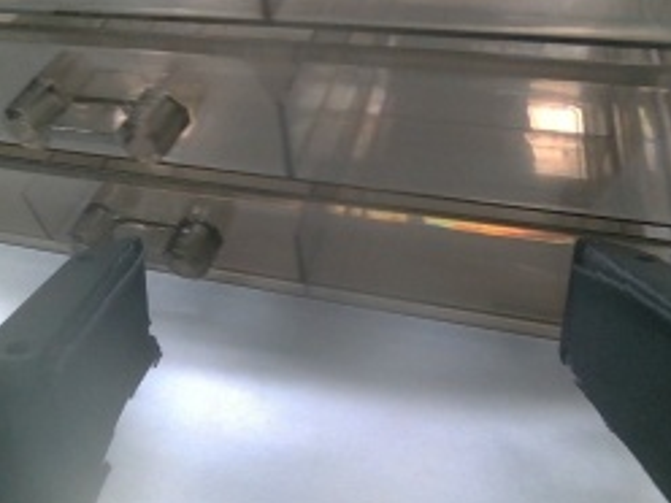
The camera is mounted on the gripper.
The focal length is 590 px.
nearer the camera, the spot at <196, 423> or the spot at <420, 71>: The spot at <420, 71>
camera depth of the spot at <515, 469>: 4.5 inches
camera-to-spot at <537, 304> distance: 5.0 inches
